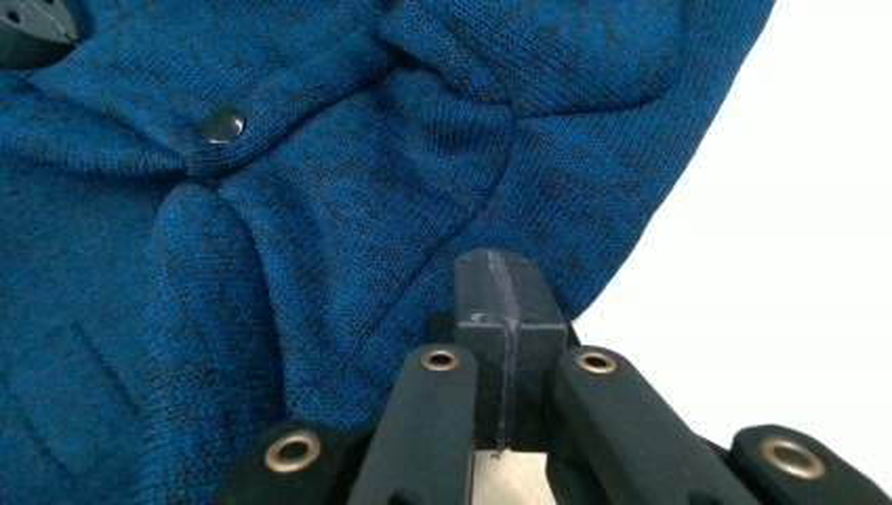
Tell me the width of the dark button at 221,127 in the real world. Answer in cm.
approx. 1.2cm

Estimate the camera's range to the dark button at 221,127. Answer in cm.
approx. 12.1cm

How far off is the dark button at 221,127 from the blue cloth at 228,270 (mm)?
approx. 43mm

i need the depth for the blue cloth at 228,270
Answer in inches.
approx. 4.0in

